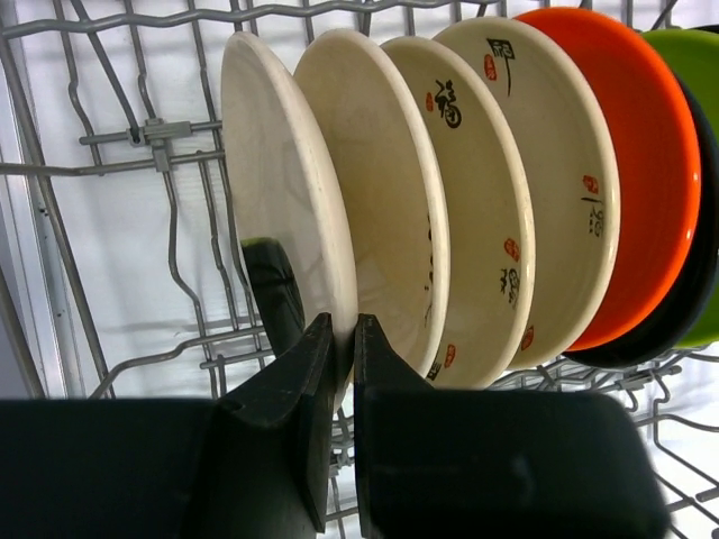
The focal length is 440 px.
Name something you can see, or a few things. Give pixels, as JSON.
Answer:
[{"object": "endmost cream plate", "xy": [275, 181]}]

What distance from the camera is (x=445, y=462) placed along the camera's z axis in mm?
31

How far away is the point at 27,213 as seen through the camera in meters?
0.22

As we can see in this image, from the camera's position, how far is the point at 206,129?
0.23 meters

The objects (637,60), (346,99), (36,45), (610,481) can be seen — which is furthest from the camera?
(36,45)

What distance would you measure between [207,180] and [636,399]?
1.125ft

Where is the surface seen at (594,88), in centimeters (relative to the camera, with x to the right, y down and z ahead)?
(8.6, -6.9, 16.0)

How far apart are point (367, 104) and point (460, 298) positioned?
0.08m

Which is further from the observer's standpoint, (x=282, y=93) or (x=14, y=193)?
(x=14, y=193)

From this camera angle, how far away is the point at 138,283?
24.0cm

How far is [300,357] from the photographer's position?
0.338 ft

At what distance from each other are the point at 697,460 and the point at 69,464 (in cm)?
47.3

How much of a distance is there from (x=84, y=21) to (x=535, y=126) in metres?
0.21

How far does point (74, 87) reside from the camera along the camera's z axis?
0.21m

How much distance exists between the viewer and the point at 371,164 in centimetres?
16.8

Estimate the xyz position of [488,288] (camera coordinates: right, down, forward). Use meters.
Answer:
(0.043, 0.004, 0.151)

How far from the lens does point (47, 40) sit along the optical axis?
0.21m

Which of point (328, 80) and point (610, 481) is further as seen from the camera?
point (328, 80)
